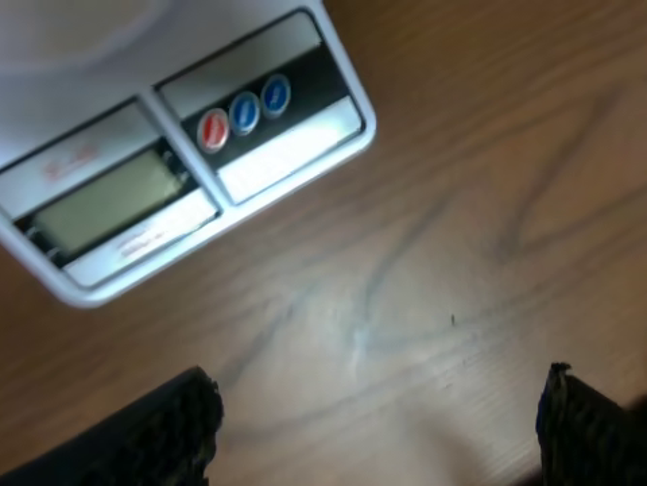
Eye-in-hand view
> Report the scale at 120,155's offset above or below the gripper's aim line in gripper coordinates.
Up by 2.9 cm.
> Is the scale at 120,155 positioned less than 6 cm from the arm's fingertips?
No.
